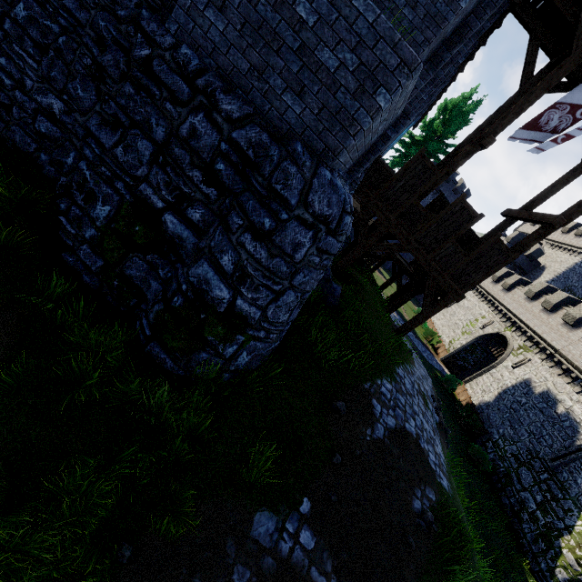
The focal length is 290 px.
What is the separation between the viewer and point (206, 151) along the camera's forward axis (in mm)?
4863

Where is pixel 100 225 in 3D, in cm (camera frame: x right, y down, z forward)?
(-353, -122, 539)

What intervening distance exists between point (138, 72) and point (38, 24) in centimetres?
195

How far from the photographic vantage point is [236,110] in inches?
188

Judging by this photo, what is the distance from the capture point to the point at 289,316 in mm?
5680

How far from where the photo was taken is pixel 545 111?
10.9m

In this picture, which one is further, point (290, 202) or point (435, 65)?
point (435, 65)

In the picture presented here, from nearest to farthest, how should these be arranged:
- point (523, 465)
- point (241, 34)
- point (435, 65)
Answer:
point (241, 34) < point (435, 65) < point (523, 465)

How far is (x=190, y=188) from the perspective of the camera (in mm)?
5090

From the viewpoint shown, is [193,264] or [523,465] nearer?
[193,264]

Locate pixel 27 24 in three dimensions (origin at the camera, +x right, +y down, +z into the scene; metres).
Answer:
(-4.49, -4.55, 4.96)

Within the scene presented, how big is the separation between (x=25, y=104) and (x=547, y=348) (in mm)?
31417

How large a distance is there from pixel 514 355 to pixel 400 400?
77.3ft

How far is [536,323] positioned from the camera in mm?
25469

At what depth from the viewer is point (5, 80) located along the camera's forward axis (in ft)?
16.9

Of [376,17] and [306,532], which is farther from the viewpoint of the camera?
[306,532]

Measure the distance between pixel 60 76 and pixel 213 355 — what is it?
5.51 m

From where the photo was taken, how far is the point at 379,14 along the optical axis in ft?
13.3

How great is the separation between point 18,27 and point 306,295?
22.4 ft

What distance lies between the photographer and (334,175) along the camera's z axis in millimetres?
5137

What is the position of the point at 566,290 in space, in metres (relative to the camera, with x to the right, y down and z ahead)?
(36.19, -0.06, 38.16)

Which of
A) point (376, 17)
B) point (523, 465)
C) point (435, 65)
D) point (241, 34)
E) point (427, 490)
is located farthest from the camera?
point (523, 465)

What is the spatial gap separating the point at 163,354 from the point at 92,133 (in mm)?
4135
